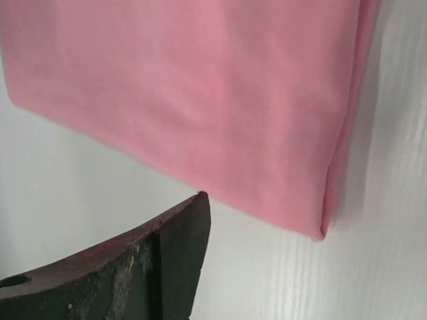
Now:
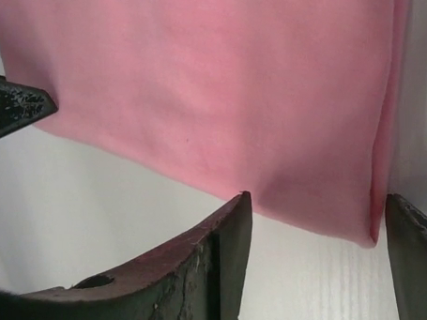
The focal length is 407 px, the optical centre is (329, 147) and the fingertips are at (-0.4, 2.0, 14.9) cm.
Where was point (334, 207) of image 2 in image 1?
[296, 206]
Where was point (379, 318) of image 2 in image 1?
[324, 293]
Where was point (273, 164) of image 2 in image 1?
[247, 170]
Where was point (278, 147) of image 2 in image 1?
[255, 157]
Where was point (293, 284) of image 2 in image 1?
[255, 264]
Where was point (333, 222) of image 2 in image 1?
[291, 218]
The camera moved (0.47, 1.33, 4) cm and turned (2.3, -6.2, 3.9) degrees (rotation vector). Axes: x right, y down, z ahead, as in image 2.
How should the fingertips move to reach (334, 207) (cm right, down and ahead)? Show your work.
In image 1: (296, 206)
Lens distortion: small
Corrected for the turn = (296, 206) rotated by (-2.3, 6.2, -3.9) degrees = (345, 223)
Parallax in y = 223 − 207 = 16 px
Pixels from centre = 223 − 147 = 76 px
Depth = (focal length × move down − pixels from centre × move ahead) / parallax = (407 × 1.33 − 76 × 4) / 16 = (541.31 − 304) / 16 = 237.31 / 16 = 14.8 cm
Right of the camera = (x − centre x) × depth / focal length = (334 − 329) × 14.8 / 407 = 0.2 cm
Down from the camera = (y − centre y) × depth / focal length = (207 − 147) × 14.8 / 407 = 2.2 cm
From the fingertips = (right, down, depth) − fingertips = (0.2, 2.2, 14.8) − (-0.4, 2.0, 14.9) = (0.6, 0.2, -0.1) cm
Between the fingers? yes
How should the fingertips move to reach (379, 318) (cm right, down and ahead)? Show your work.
In image 1: (324, 293)
Lens distortion: small
Corrected for the turn = (324, 293) rotated by (-2.3, 6.2, -3.9) degrees = (379, 311)
Parallax in y = 311 − 318 = -7 px, too small to triangulate
Depth ≈ 17.0 cm
Right of the camera = (x − centre x) × depth / focal length = (379 − 329) × 17.0 / 407 = 2.1 cm
Down from the camera = (y − centre y) × depth / focal length = (318 − 147) × 17.0 / 407 = 7.1 cm
From the fingertips = (right, down, depth) − fingertips = (2.1, 7.1, 17.0) − (-0.4, 2.0, 14.9) = (2.5, 5.1, 2.1) cm
Between the fingers? no
